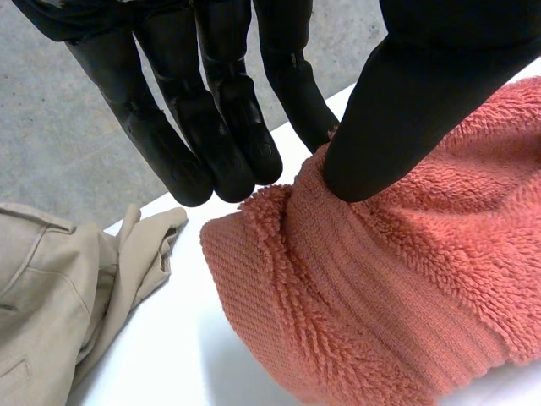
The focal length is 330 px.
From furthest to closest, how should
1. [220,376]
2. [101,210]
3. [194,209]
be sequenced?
[101,210], [194,209], [220,376]

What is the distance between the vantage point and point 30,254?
8.38 inches

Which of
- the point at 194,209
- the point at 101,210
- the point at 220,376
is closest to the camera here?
the point at 220,376

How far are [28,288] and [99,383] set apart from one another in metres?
0.08

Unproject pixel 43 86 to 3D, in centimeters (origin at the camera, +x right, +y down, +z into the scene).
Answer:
(-34.1, -17.8, 49.2)

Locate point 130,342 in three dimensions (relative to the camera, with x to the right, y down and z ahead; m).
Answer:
(-0.107, 0.105, 0.251)

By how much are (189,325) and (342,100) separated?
0.48 m

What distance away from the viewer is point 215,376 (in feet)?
0.64

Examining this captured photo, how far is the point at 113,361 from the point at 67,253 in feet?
0.28

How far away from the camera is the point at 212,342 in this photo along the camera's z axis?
0.22 m

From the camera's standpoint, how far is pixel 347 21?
0.63m

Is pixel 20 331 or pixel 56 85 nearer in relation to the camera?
pixel 20 331

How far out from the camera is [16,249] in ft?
0.69

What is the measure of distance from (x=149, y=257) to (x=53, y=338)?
113mm

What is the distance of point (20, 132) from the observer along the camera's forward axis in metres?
0.50

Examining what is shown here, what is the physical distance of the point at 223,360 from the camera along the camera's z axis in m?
0.20

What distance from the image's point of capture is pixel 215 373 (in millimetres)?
198

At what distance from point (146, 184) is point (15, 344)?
0.40 meters

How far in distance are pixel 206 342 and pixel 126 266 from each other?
12.7cm

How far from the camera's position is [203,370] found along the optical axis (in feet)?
0.67

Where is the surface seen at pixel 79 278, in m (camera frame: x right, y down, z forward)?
(-0.133, 0.051, 0.229)

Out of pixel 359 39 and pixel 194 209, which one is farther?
pixel 359 39

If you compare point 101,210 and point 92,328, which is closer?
point 92,328
